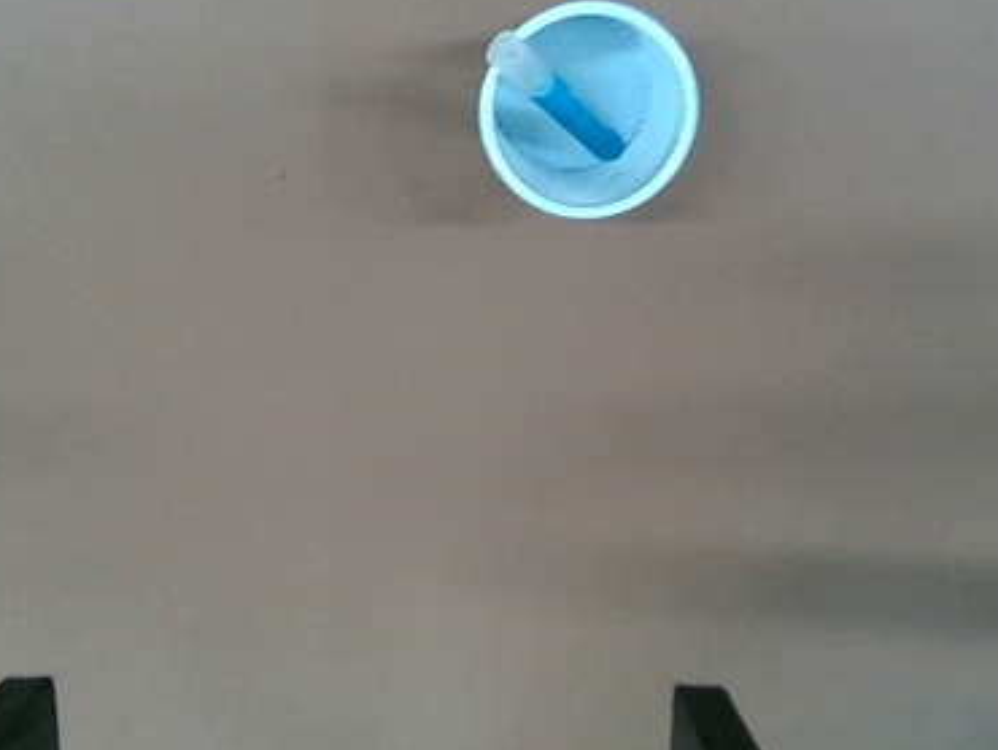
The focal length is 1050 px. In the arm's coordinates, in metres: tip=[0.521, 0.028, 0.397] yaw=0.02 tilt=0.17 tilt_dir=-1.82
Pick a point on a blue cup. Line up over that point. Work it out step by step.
Blue cup: pixel (654, 122)
Going straight down, the gripper lands at: (447, 233)
Gap right in the image ≈ 0.102 m
Gap up in the image ≈ 0.058 m
Image right, in the arm's axes = (cos(yaw), sin(yaw)) = (cos(0.02), sin(0.02)) = (1.000, 0.020)
Image up, in the arm's axes = (-sin(yaw), cos(yaw)) = (-0.020, 1.000)
Move = gap right × image right + gap up × image up = 0.102 × (1.000, 0.020) + 0.058 × (-0.020, 1.000) = (0.101, 0.060) m
Target = tip + move = (0.521, 0.028) + (0.101, 0.060) = (0.622, 0.088) m
Distance to move = √(0.101² + 0.060²) = 0.117 m
Already lined up (within 0.02 m)? 0.117 ≥ 0.02, so no
